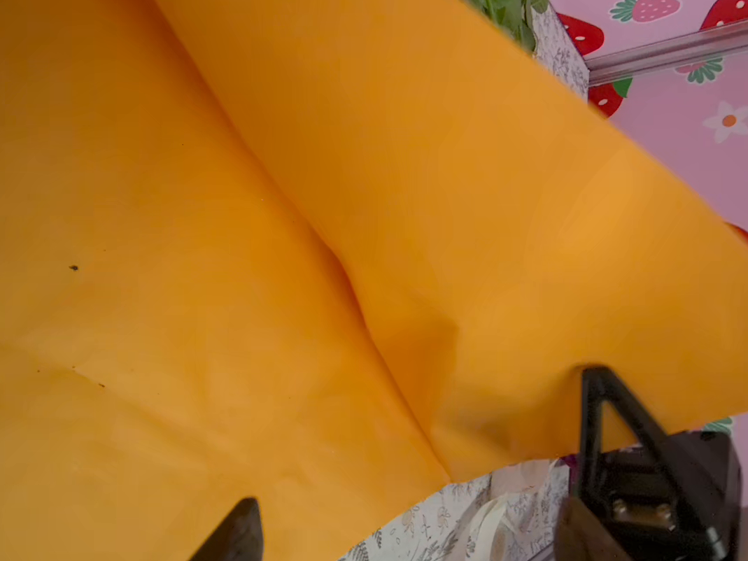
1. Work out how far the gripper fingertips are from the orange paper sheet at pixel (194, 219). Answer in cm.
~18.6 centimeters.
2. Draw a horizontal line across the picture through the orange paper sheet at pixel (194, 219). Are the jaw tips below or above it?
Below.
